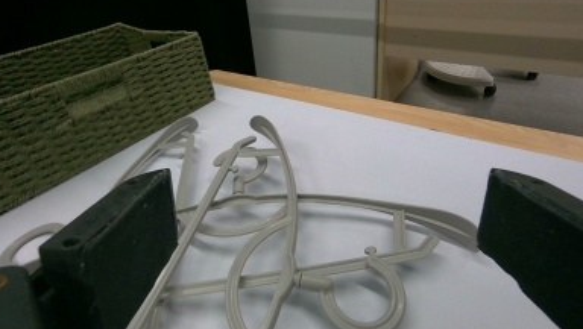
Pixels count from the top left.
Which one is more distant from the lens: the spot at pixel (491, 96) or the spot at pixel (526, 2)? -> The spot at pixel (491, 96) is farther.
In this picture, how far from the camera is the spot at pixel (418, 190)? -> Around 35.5 centimeters.
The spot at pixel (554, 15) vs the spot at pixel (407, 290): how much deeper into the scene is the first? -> 83.3 centimeters behind.
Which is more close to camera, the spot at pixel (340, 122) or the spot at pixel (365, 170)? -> That's the spot at pixel (365, 170).
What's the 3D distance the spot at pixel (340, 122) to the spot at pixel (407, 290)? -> About 28.2 centimeters.
